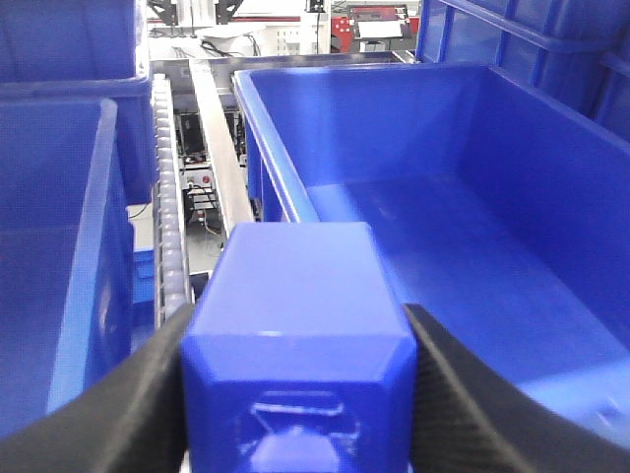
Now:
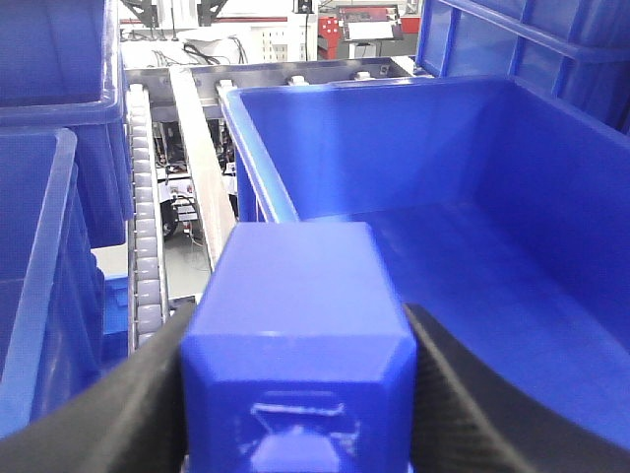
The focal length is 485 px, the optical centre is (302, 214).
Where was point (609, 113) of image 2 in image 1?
[583, 97]
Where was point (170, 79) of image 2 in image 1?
[190, 69]
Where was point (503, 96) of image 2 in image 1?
[479, 80]
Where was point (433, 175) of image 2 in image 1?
[419, 151]
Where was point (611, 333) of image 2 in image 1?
[563, 279]
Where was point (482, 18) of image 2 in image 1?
[472, 14]
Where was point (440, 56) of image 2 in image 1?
[436, 50]
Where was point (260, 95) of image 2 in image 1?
[267, 75]
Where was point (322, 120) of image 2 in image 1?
[320, 98]
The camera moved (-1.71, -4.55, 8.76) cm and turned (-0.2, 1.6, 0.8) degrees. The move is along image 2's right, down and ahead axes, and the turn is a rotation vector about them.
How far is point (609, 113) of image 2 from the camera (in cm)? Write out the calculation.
Match in image 1: (583, 97)
Lens distortion: small
With the camera's turn undone = (583, 97) rotated by (0.2, -1.6, -0.8) degrees = (564, 93)
Shift in x = 564 - 609 = -45 px
Pixels from centre = 564 - 302 = 262 px
Depth = (focal length × move right - pixels from centre × move ahead) / shift = (485 × (-1.71) - 262 × 8.76) / (-45) = (-829.35 - 2295.12) / (-45) = -3124.47 / (-45) = 69.4 cm
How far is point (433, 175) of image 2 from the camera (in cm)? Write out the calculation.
Match in image 1: (419, 151)
Lens distortion: small
With the camera's turn undone = (419, 151) rotated by (0.2, -1.6, -0.8) degrees = (404, 148)
Shift in x = 404 - 433 = -29 px
Pixels from centre = 404 - 302 = 102 px
Depth = (focal length × move right - pixels from centre × move ahead) / shift = (485 × (-1.71) - 102 × 8.76) / (-29) = (-829.35 - 893.52) / (-29) = -1722.87 / (-29) = 59.4 cm
